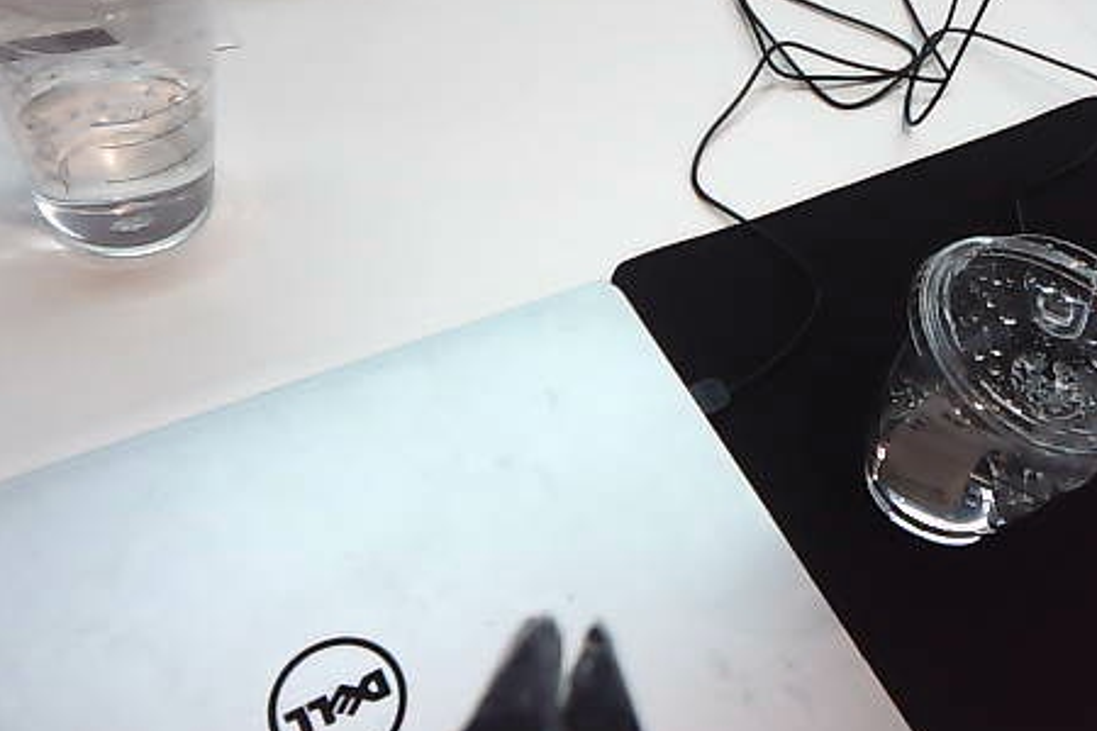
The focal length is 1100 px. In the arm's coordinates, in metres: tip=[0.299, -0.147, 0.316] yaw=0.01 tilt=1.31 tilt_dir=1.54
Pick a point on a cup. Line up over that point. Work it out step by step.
Cup: at (1020, 391)
Spot straight below the gripper: below the image
Gap right in the image ≈ 0.156 m
Gap up in the image ≈ 0.188 m
Image right, in the arm's axes = (cos(yaw), sin(yaw)) = (cos(0.01), sin(0.01)) = (1.000, 0.010)
Image up, in the arm's axes = (-sin(yaw), cos(yaw)) = (-0.010, 1.000)
Move = gap right × image right + gap up × image up = 0.156 × (1.000, 0.010) + 0.188 × (-0.010, 1.000) = (0.154, 0.190) m
New position = tip + move = (0.299, -0.147) + (0.154, 0.190) = (0.453, 0.043) m
Length of the move = √(0.154² + 0.190²) = 0.245 m
Lined up before the move (within 0.02 m)? 0.245 ≥ 0.02, so no
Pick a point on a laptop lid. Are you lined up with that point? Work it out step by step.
Laptop lid: at (191, 564)
Spot straight below the gripper: below the image
Gap right in the image ≈ -0.104 m
Gap up in the image ≈ 0.137 m
Image right, in the arm's axes = (cos(yaw), sin(yaw)) = (cos(0.01), sin(0.01)) = (1.000, 0.010)
Image up, in the arm's axes = (-sin(yaw), cos(yaw)) = (-0.010, 1.000)
Move = gap right × image right + gap up × image up = -0.104 × (1.000, 0.010) + 0.137 × (-0.010, 1.000) = (-0.105, 0.136) m
New position = tip + move = (0.299, -0.147) + (-0.105, 0.136) = (0.194, -0.011) m
Length of the move = √((-0.105)² + 0.136²) = 0.172 m
Lined up (within 0.02 m)? 0.172 ≥ 0.02, so no
